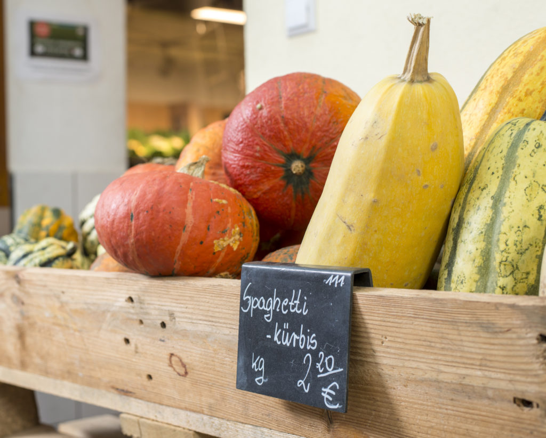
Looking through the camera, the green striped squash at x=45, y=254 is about 109.7 cm away.
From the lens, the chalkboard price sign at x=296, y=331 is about 71.1 cm away.
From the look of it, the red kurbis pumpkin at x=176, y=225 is 81.8 cm from the camera.
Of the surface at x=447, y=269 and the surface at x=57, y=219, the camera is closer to the surface at x=447, y=269.
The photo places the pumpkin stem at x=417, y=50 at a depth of 76.5 cm.
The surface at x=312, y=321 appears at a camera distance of 70.2 cm.
